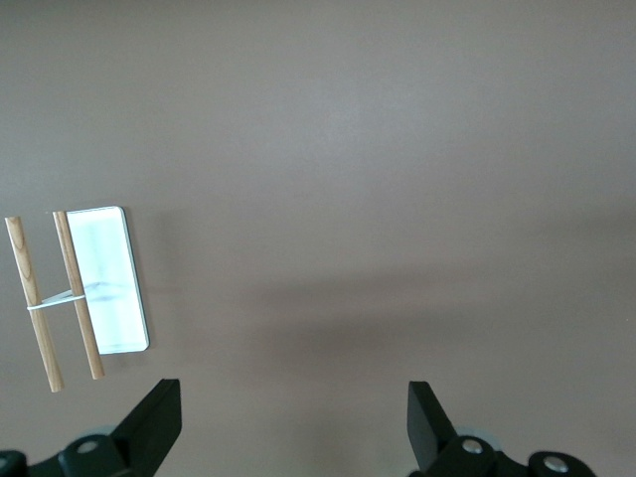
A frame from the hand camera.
Range to pixel 202,314?
Answer: 0.623 m.
Range to pixel 187,239?
Answer: 0.602 m.
Range to pixel 5,258?
Answer: 0.635 m.
Range to pixel 54,248?
Answer: 0.625 m.
Range to pixel 78,436?
Answer: 0.687 m.
